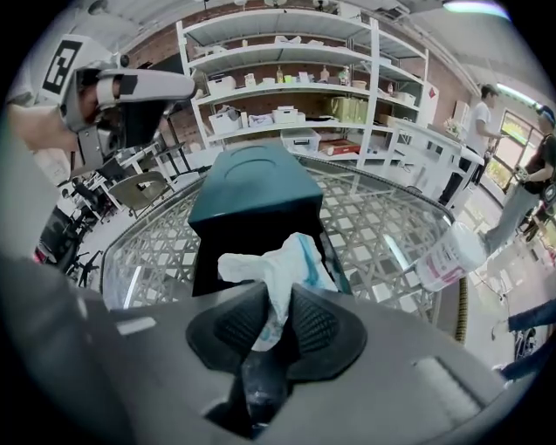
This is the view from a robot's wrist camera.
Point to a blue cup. I don't see a blue cup.
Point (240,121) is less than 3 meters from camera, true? yes
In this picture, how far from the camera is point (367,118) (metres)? The range from the camera to point (367,118) is 1.15 meters.
